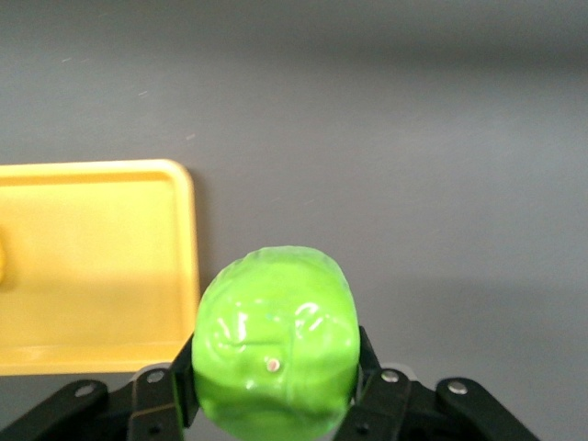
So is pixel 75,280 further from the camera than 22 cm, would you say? yes
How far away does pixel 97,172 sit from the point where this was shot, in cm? 43.1 cm
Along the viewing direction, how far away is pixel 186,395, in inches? 5.0 in
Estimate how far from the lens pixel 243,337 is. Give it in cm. 11.2 cm
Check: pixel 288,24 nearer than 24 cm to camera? no
